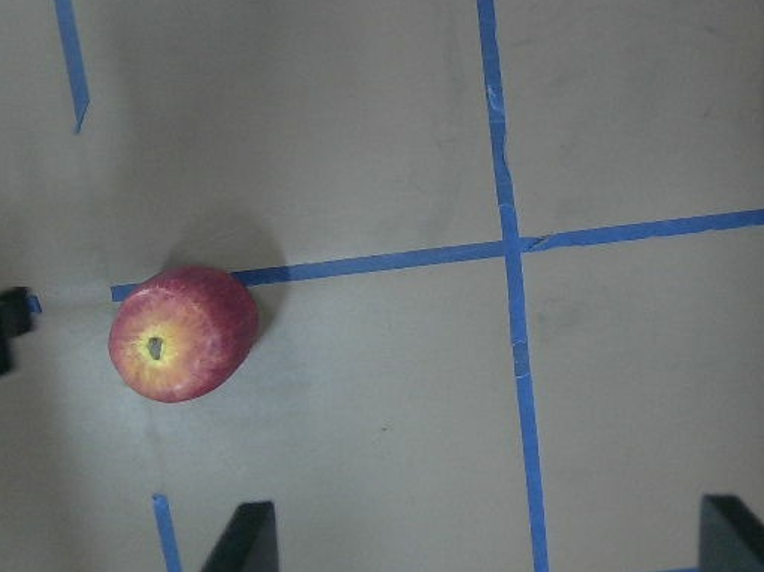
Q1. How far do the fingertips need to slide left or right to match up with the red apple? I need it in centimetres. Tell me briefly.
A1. Around 14.4 centimetres left.

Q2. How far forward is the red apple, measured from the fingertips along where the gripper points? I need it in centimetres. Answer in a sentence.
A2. It's 21.0 centimetres.

